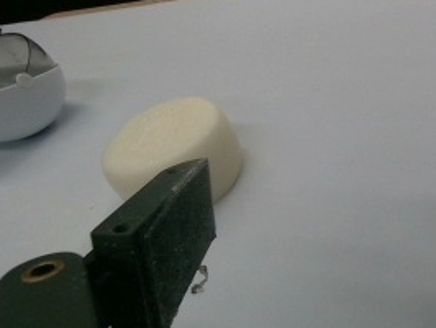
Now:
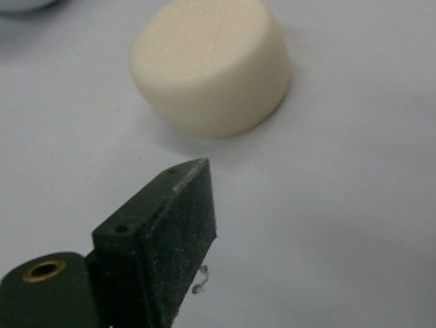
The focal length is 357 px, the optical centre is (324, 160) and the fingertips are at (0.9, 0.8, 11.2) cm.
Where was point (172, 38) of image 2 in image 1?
[139, 137]
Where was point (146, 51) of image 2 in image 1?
[116, 150]
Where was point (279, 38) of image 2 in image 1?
[229, 129]
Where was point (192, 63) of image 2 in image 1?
[154, 152]
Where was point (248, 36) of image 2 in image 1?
[201, 127]
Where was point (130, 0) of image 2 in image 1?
[108, 122]
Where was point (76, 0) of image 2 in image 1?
[61, 128]
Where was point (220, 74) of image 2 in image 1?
[177, 158]
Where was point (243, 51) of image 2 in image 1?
[197, 138]
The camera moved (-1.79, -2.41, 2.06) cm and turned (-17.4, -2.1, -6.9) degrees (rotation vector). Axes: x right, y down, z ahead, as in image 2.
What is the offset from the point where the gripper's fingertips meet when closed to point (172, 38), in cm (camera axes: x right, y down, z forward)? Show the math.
Match in image 1: (139, 137)
Lens distortion: small
With the camera's turn undone = (139, 137) rotated by (17.4, 2.1, 6.9) degrees = (153, 1)
Parallax in y = 1 - 38 = -37 px
Pixels from centre = 1 - 160 = -159 px
Depth = (focal length · move down - pixels from centre · move ahead) / parallax = (357 · (-2.41) - (-159) · 2.06) / (-37) = (-860.37 - (-327.54)) / (-37) = -532.83 / (-37) = 14.4 cm
Right of the camera = (x - centre x) · depth / focal length = (172 - 324) · 14.4 / 357 = -6.1 cm
Down from the camera = (y - centre y) · depth / focal length = (38 - 160) · 14.4 / 357 = -4.9 cm
From the fingertips = (right, down, depth) - fingertips = (-6.1, -4.9, 14.4) - (0.9, 0.8, 11.2) = (-7.0, -5.7, 3.2) cm
Between the fingers? no
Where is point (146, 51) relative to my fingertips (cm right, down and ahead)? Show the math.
Match in image 1: (116, 150)
Lens distortion: small
With the camera's turn undone = (116, 150) rotated by (17.4, 2.1, 6.9) degrees = (129, 13)
Parallax in y = 13 - 51 = -38 px
Pixels from centre = 13 - 160 = -147 px
Depth = (focal length · move down - pixels from centre · move ahead) / parallax = (357 · (-2.41) - (-147) · 2.06) / (-38) = (-860.37 - (-302.82)) / (-38) = -557.55 / (-38) = 14.7 cm
Right of the camera = (x - centre x) · depth / focal length = (146 - 324) · 14.7 / 357 = -7.3 cm
Down from the camera = (y - centre y) · depth / focal length = (51 - 160) · 14.7 / 357 = -4.5 cm
From the fingertips = (right, down, depth) - fingertips = (-7.3, -4.5, 14.7) - (0.9, 0.8, 11.2) = (-8.2, -5.3, 3.5) cm
Between the fingers? no
